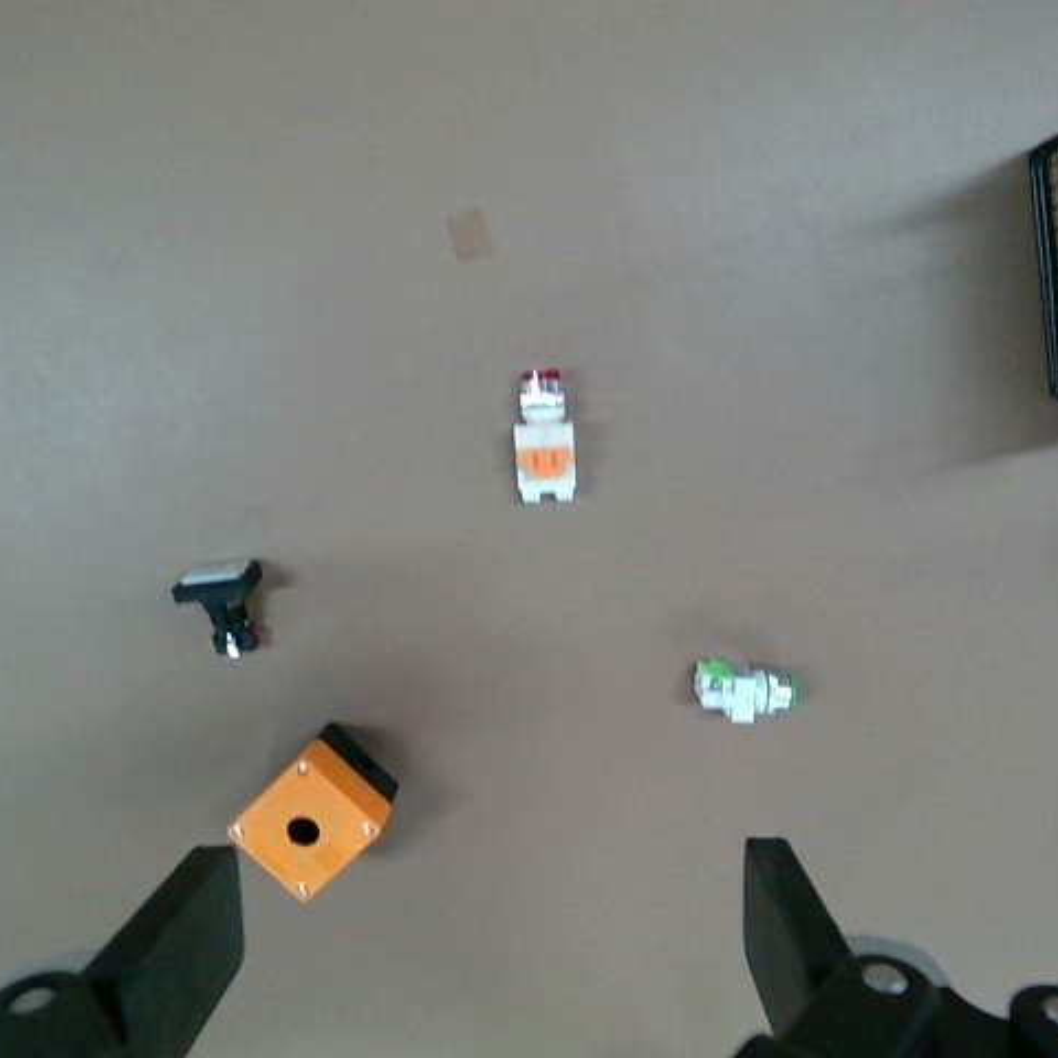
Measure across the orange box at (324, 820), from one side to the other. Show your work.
Real span ~ 7.1 cm
Edges: (280, 777), (357, 852)
Span in the image = sqrt((357 - 280)**2 + (852 - 777)**2) = 107 px
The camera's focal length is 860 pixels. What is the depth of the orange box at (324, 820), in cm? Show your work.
Distance = focal length * real span / span in the image = 860 * 7.1 / 107 = 57.1 cm
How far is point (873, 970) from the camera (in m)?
0.103
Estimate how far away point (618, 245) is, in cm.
53.9
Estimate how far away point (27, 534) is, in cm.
58.6
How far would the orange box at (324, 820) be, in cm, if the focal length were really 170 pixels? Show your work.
Distance = focal length * real span / span in the image = 170 * 7.1 / 107 = 11.3 cm
